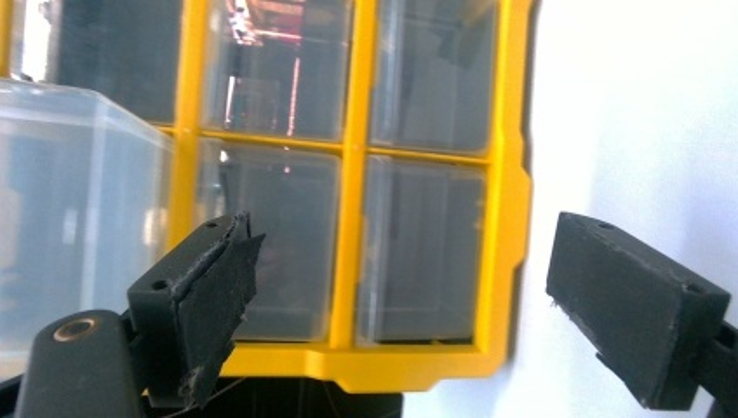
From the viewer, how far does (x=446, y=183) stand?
0.246 meters

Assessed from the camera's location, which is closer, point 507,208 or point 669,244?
point 669,244

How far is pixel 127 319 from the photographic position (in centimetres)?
6.8

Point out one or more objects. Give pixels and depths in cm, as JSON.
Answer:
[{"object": "yellow organiser", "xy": [514, 175], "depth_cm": 24.1}]

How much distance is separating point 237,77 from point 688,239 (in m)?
0.229

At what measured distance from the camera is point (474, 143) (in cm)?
24.6

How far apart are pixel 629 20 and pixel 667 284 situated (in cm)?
16.8

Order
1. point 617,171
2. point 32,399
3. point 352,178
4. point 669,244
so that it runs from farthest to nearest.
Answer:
point 352,178
point 617,171
point 669,244
point 32,399

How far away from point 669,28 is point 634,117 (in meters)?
0.037

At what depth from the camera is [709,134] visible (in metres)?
0.141

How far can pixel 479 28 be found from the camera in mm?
246

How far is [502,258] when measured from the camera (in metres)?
0.242

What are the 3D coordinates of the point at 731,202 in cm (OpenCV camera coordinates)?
(12.8, -0.2, 13.2)

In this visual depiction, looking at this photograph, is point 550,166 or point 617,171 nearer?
point 617,171

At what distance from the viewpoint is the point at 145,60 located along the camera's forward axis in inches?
8.37

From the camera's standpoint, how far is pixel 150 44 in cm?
21.3

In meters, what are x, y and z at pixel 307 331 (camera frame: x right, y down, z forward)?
(-0.037, 0.074, 0.229)

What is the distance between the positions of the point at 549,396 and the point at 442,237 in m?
0.109
